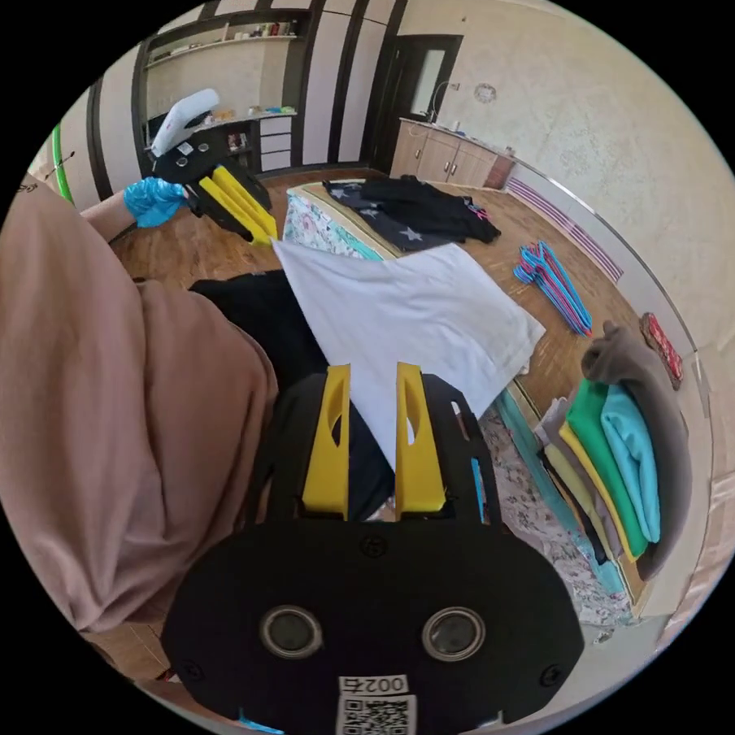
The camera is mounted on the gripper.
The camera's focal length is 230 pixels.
How far is the point at (353, 291) to the point at (393, 288) (m)? Leave out the unit. 0.089
Estimate the real-world distance between the point at (428, 171) and the point at (205, 223). Measure in m. Leave out the unit. 2.081
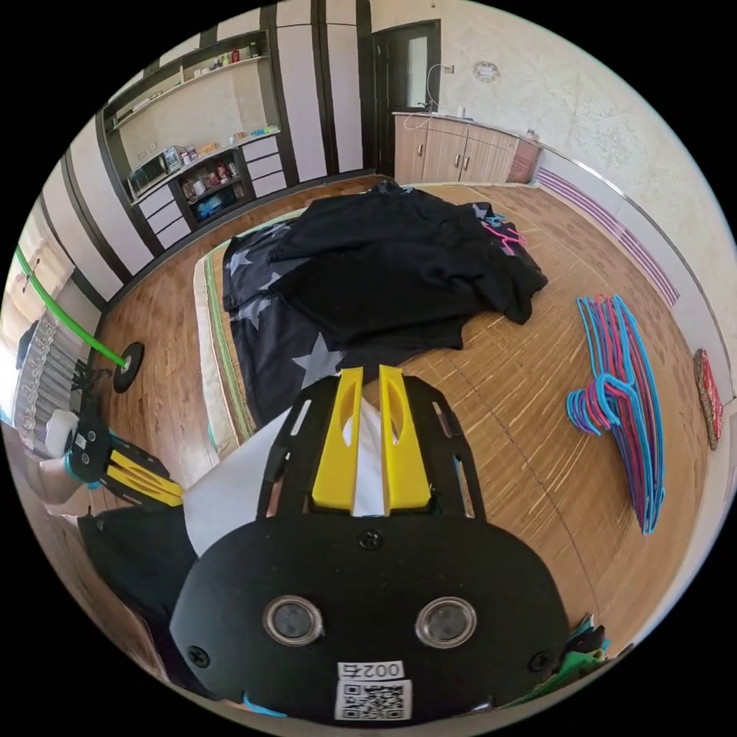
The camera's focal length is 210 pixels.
How far is the point at (550, 456) to the point at (269, 507) (m)? Leave out the unit. 0.322
Estimate the real-world distance between the point at (250, 459) and the point at (354, 185). Measure in m. Leave out the unit. 2.972
